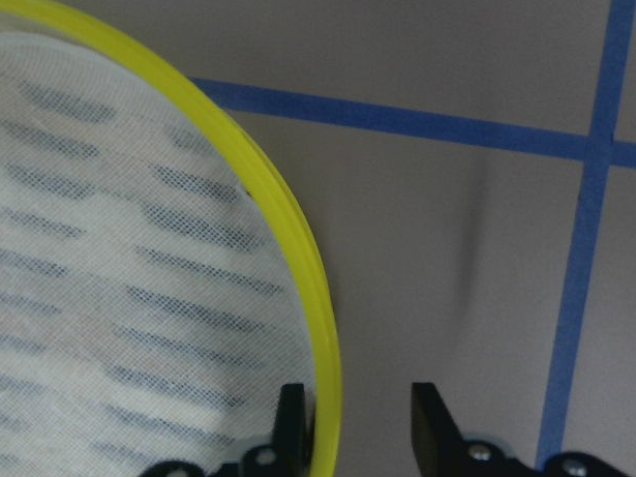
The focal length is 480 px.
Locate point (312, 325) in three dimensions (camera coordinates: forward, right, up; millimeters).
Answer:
(130, -1, -24)

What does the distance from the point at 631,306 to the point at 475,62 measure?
11.5 centimetres

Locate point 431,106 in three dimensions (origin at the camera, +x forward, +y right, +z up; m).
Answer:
(0.182, 0.044, 0.051)

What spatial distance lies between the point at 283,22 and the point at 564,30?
0.351 ft

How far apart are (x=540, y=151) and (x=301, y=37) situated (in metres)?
0.102

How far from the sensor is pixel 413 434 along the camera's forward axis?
0.152m

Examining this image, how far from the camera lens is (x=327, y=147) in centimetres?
18.4

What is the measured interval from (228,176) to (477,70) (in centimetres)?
10.4

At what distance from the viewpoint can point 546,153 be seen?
0.183 meters

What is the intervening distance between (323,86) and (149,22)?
7.0 centimetres

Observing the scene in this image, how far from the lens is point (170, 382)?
6.58 inches

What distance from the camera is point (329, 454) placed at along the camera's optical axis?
13.2 centimetres

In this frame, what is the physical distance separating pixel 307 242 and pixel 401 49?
0.093m

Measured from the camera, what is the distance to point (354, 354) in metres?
0.191

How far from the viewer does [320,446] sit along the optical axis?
131 mm

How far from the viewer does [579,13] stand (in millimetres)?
179

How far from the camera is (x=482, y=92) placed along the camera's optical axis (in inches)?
7.15

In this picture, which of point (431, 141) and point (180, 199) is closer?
point (180, 199)

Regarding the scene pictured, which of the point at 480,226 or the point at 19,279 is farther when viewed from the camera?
the point at 480,226

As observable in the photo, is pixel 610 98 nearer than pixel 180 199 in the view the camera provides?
No

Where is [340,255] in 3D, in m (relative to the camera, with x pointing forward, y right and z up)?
(0.187, 0.009, -0.006)
